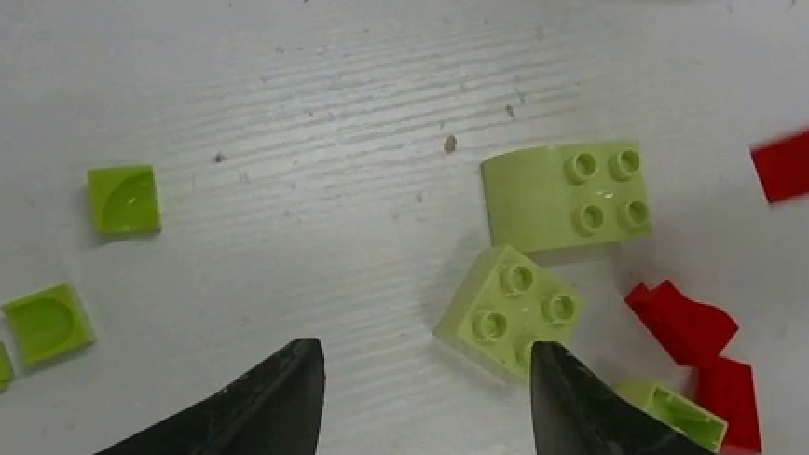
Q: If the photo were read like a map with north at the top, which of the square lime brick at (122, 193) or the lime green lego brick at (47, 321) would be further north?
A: the square lime brick
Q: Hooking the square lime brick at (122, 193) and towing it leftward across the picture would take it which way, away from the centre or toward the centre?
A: away from the centre
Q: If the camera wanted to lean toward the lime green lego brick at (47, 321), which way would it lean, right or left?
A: left
